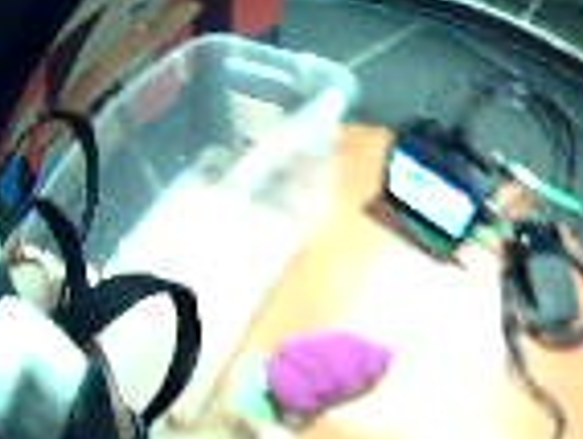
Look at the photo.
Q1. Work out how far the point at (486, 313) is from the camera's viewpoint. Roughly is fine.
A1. In camera coordinates, the point at (486, 313) has a depth of 0.30 meters.

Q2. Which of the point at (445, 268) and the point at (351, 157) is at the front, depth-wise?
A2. The nearer to the camera, of the point at (445, 268) and the point at (351, 157), is the point at (445, 268).

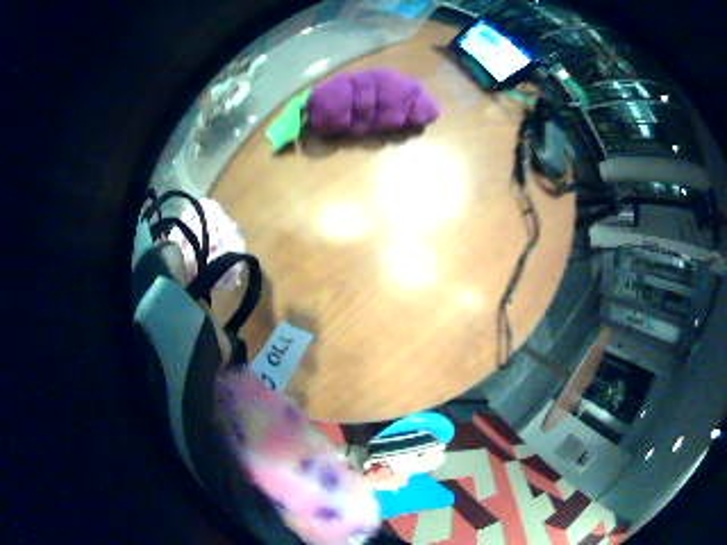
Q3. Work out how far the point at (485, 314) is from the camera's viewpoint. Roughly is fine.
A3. In camera coordinates, the point at (485, 314) has a depth of 0.22 meters.

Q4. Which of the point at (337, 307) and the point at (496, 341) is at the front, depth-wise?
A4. The nearer to the camera, of the point at (337, 307) and the point at (496, 341), is the point at (337, 307).

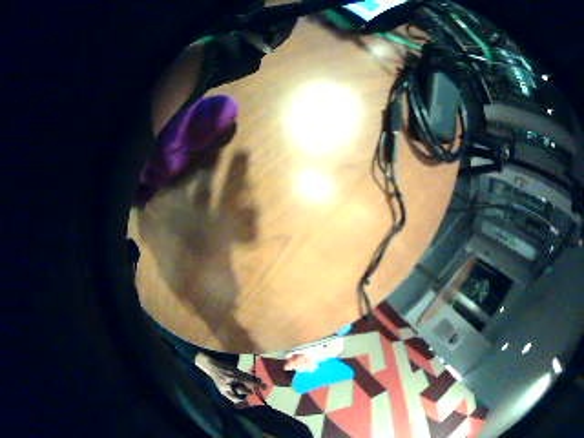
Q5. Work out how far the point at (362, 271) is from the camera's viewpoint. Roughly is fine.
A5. In camera coordinates, the point at (362, 271) has a depth of 0.19 meters.

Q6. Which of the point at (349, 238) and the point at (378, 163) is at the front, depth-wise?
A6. The nearer to the camera, of the point at (349, 238) and the point at (378, 163), is the point at (378, 163).

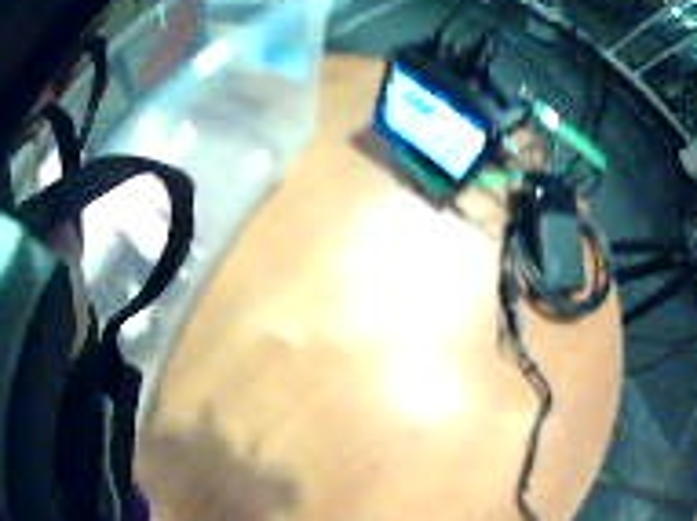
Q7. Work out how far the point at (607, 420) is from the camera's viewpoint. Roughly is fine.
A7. In camera coordinates, the point at (607, 420) has a depth of 0.22 meters.

